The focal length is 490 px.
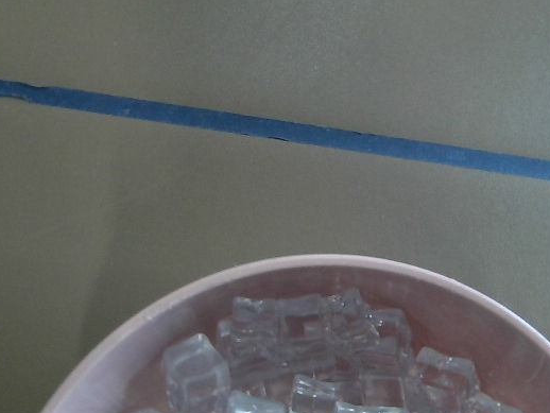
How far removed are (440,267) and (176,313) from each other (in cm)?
14.7

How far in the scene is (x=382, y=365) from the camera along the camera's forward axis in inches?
7.99

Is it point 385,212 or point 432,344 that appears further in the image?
point 385,212

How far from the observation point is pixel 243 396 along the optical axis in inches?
7.62

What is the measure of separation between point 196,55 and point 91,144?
70mm

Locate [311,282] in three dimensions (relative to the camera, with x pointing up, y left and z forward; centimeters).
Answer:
(-2.8, -1.3, 17.7)

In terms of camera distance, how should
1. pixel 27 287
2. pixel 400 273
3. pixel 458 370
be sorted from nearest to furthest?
pixel 400 273 → pixel 458 370 → pixel 27 287

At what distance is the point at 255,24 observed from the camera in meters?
0.254

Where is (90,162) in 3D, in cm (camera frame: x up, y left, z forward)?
(2.2, 9.2, 24.6)

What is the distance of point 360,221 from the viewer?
0.249 metres

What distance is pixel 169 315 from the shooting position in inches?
6.16

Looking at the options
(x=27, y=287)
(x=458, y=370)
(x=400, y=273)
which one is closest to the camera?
(x=400, y=273)

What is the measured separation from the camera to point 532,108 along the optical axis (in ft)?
0.842

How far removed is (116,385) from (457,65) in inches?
8.71

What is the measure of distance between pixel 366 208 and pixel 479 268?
65mm

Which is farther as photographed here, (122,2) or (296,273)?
(122,2)

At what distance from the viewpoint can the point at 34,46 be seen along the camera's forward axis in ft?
0.815

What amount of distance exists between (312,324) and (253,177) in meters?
0.084

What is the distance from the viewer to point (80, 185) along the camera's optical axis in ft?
0.804

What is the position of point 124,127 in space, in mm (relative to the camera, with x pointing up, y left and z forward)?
(39, 75, 248)

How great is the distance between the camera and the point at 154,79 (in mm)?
250

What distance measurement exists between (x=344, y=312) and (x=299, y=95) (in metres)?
0.115

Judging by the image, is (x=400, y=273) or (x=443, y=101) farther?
(x=443, y=101)
